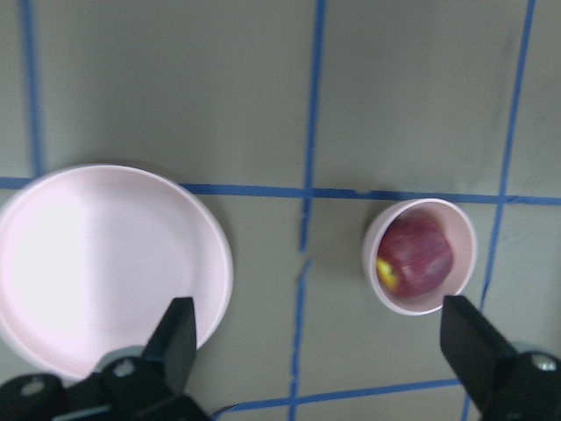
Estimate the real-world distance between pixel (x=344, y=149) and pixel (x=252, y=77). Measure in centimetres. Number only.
11.4
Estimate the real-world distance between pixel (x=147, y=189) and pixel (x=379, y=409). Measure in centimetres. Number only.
37.5
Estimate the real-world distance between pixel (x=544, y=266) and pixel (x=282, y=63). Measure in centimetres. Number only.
42.0
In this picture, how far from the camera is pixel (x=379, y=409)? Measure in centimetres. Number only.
49.5
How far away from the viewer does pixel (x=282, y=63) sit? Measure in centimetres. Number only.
38.0
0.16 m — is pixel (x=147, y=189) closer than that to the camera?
No.
